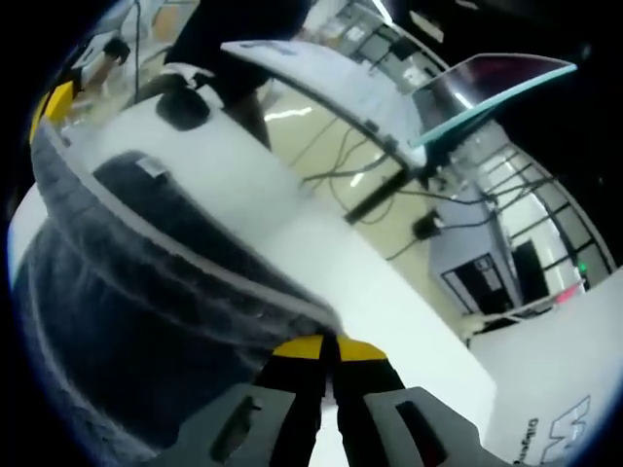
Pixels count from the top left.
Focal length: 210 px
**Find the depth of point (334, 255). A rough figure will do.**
Roughly 24 centimetres.

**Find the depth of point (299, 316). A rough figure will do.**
Roughly 11 centimetres.

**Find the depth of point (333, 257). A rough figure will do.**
Roughly 24 centimetres.

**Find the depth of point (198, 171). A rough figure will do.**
Roughly 19 centimetres.

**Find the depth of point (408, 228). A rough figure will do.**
Roughly 194 centimetres.

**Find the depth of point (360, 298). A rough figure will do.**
Roughly 24 centimetres.

